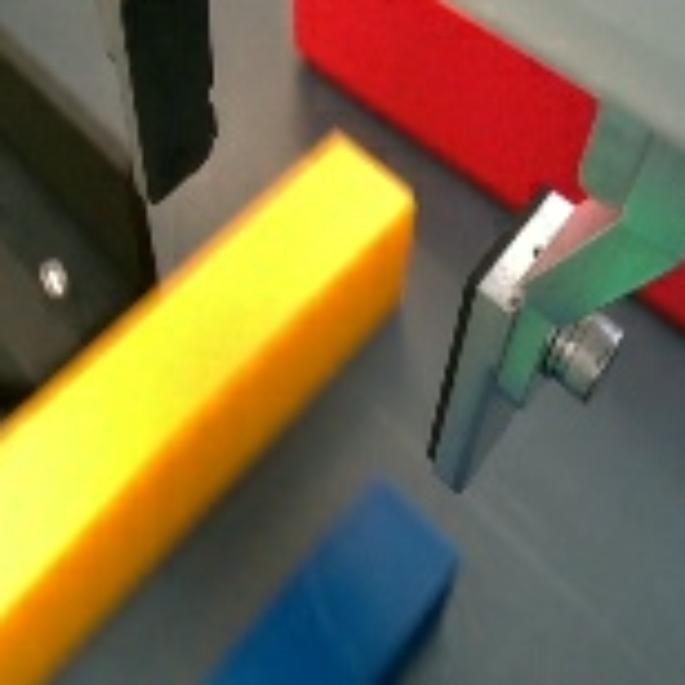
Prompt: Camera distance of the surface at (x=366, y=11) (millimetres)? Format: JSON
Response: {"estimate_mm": 306}

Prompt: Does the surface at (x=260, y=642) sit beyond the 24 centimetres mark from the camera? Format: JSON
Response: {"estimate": false}

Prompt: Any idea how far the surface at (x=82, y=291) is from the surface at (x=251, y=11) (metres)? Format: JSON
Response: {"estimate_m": 0.166}

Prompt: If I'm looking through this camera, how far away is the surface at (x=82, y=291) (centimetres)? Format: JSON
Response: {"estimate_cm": 26.2}

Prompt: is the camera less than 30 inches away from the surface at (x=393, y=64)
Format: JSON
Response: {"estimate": true}

